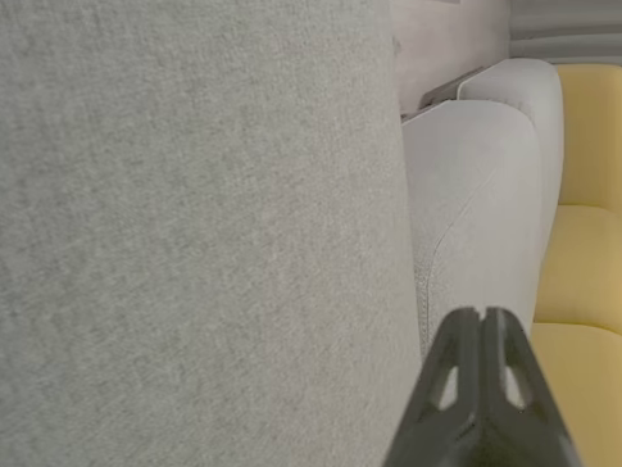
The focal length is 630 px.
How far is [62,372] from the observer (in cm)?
18.1

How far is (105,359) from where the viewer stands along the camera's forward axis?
7.50 inches

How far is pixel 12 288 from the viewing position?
17.2cm

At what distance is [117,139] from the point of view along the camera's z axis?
7.46 inches

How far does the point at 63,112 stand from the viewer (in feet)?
0.591

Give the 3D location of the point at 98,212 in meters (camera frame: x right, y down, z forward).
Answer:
(-0.055, -0.005, 0.187)

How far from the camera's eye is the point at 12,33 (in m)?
0.170

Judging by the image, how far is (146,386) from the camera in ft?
0.655

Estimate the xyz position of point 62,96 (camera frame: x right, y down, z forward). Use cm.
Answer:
(-6.0, -3.4, 17.9)

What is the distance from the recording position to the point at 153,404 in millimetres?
200

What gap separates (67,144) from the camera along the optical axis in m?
0.181
